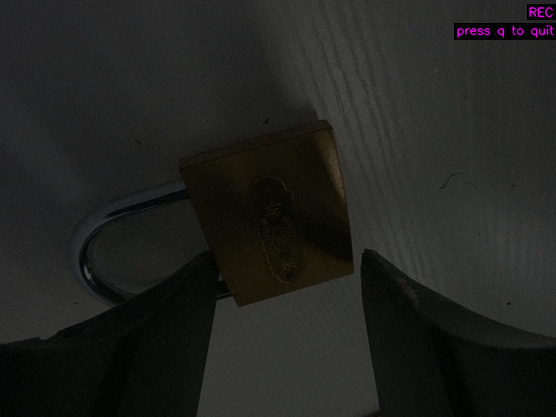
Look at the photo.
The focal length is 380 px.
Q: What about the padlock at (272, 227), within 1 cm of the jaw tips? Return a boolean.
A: False
